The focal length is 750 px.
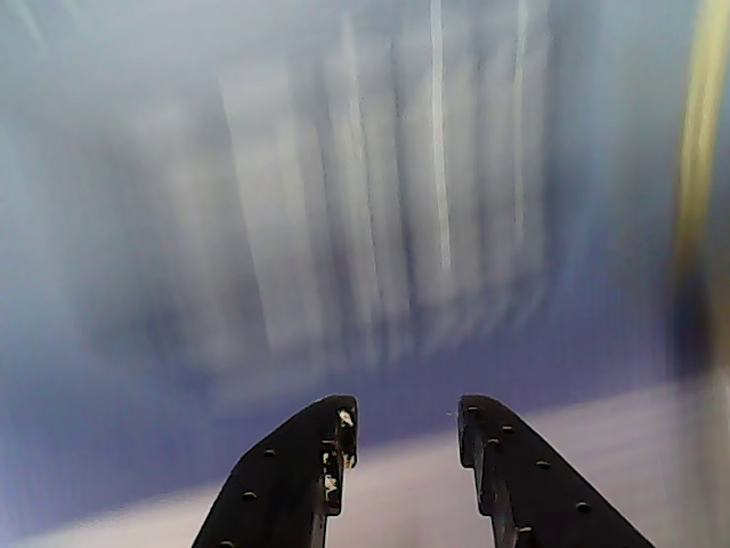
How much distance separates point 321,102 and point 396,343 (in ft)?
0.245

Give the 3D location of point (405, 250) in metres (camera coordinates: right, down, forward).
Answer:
(0.004, -0.005, 0.208)

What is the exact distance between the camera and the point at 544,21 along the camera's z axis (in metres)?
0.190

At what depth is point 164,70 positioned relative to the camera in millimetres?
172

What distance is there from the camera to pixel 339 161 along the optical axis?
192mm

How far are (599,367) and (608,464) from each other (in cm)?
3.9

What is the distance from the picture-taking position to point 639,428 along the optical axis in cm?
25.4

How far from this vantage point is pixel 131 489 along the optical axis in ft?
0.723

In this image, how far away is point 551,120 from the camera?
0.665 feet

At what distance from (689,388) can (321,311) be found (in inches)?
5.17

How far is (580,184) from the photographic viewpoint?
21.4 cm

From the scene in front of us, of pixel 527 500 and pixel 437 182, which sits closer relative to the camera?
pixel 527 500

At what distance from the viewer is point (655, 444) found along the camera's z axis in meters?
0.257

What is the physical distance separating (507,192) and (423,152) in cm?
2.8

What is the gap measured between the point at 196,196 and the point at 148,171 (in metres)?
0.013

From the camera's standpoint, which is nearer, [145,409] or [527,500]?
[527,500]

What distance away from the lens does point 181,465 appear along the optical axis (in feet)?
0.723

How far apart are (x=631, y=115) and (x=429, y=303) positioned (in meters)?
0.079

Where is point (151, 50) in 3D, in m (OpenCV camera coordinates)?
(-0.055, -0.051, 0.169)

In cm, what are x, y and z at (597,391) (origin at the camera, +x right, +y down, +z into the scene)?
(6.8, 4.0, 24.6)
